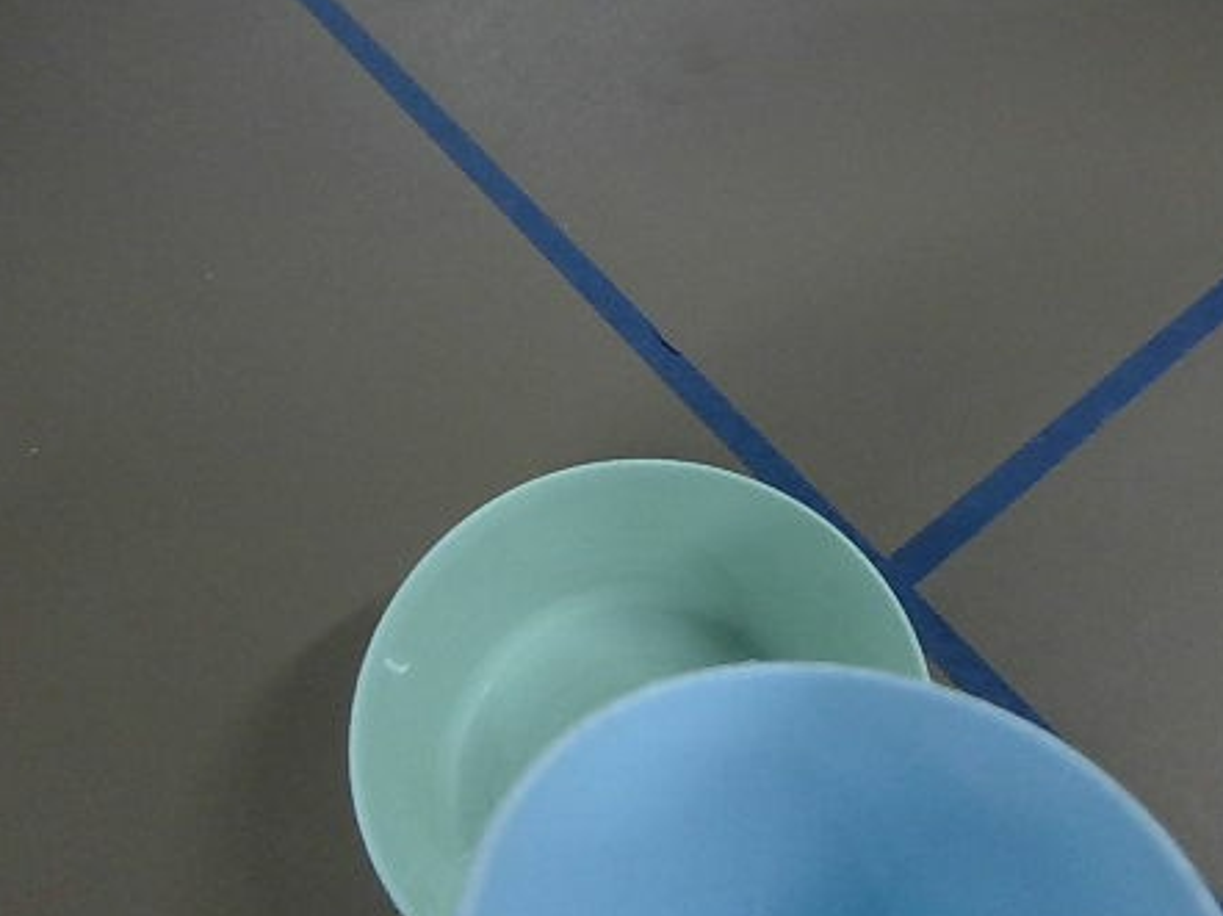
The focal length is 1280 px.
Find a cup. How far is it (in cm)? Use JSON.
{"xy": [607, 579], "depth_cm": 30.4}
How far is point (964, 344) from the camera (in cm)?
35.8
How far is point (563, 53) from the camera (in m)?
0.415
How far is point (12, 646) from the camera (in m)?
0.302
